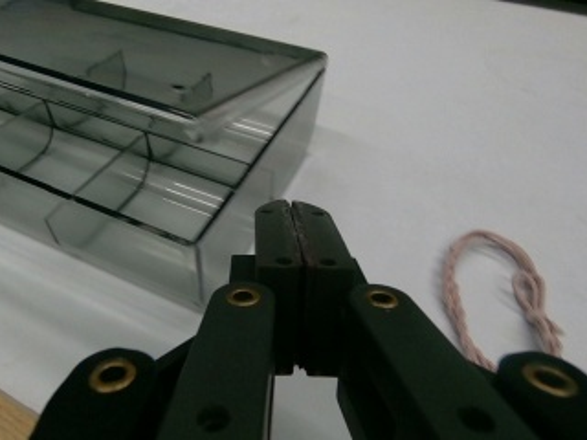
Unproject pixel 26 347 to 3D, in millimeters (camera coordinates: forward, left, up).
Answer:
(124, 88, -42)

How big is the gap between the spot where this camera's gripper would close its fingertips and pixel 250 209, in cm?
3.8

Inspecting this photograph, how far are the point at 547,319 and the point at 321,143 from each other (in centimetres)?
12.9

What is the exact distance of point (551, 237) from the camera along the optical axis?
0.190 metres

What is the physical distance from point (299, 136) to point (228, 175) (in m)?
0.039

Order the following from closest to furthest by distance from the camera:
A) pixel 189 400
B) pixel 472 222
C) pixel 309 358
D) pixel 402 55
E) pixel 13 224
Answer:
1. pixel 189 400
2. pixel 309 358
3. pixel 13 224
4. pixel 472 222
5. pixel 402 55

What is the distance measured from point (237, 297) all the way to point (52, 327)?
9.6 cm

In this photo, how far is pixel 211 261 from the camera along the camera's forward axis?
4.84 inches

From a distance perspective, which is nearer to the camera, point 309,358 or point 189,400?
point 189,400

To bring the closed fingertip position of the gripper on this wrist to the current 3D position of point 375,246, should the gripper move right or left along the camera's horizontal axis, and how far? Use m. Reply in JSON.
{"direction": "right", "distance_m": 0.036}

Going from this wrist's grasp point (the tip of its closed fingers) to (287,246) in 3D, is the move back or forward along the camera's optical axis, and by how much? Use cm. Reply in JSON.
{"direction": "back", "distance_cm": 2.8}

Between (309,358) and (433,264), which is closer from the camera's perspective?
(309,358)

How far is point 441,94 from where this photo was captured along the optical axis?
0.274 metres

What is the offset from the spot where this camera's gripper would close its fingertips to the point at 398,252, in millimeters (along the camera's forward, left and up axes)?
(60, -46, -7)

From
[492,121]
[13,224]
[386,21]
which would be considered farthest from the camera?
[386,21]

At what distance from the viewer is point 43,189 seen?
113 millimetres

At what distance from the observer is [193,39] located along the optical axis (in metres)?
0.192

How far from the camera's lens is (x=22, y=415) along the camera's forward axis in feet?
0.385

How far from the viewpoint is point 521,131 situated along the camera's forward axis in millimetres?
251

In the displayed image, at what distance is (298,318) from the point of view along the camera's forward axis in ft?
0.266

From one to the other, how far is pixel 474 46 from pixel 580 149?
5.36 inches

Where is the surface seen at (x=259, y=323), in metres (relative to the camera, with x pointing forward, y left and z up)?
(0.064, 0.006, -0.017)

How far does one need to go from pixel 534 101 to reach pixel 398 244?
18.0 cm

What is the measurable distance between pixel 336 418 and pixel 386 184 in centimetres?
11.7

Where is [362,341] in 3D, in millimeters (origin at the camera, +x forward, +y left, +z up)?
(67, -11, -20)

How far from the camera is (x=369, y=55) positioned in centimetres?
30.5

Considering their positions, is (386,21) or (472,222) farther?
(386,21)
